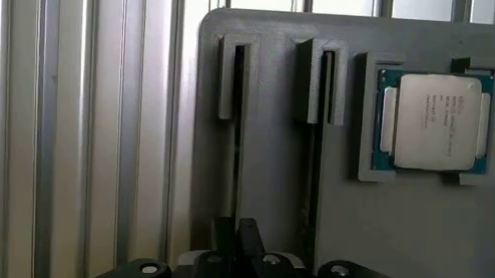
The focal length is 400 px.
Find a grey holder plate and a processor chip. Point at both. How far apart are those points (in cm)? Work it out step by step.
Grey holder plate: at (441, 233), depth ≈ 19.1 cm
Processor chip: at (439, 106), depth ≈ 17.3 cm
Offset in the image plane ≈ 6.2 cm
Depth offset = 19.1 − 17.3 = 1.8 cm
Straight-line distance = √(offset in the image plane² + depth offset²) = √(6.2² + 1.8²) = 6.5 cm
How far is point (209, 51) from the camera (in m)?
0.184
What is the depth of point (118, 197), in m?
0.192
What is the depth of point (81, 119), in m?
0.189
